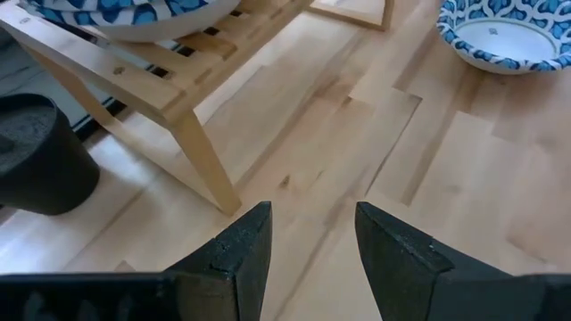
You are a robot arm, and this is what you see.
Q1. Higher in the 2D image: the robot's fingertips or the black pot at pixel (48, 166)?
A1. The black pot at pixel (48, 166).

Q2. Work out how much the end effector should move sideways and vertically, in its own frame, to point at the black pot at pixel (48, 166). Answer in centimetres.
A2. Left: 24.7 cm, then down: 4.4 cm.

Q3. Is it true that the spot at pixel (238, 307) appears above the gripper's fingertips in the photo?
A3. No.

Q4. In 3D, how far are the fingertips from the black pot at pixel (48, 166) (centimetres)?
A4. 30.1 cm.

